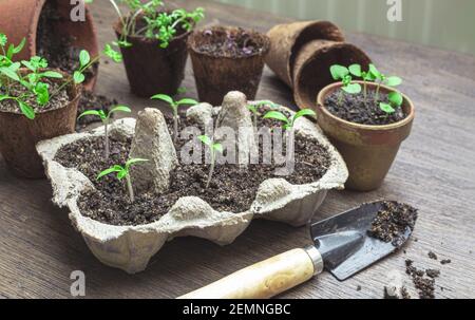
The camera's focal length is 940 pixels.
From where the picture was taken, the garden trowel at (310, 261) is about 658 millimetres away.
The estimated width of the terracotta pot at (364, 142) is 82 millimetres.
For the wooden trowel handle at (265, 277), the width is 25 millimetres.
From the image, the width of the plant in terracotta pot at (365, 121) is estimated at 73 millimetres.
